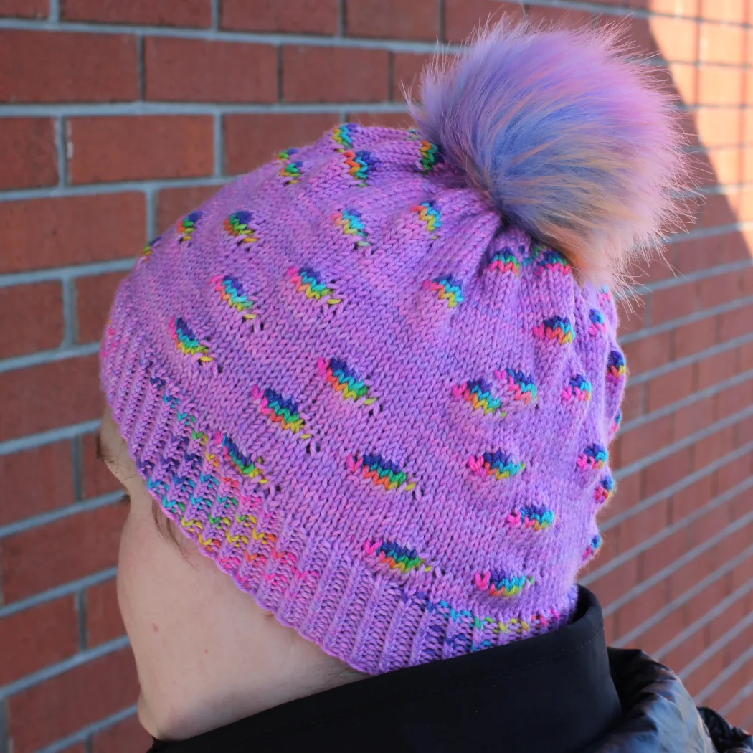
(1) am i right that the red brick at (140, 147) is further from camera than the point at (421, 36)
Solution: no
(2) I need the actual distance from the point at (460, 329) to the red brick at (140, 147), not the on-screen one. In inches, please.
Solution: 26.0 in
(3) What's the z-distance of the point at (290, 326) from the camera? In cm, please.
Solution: 135.5 cm
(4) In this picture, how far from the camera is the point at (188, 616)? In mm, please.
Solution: 1433 mm
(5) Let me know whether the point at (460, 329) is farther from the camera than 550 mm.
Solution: yes
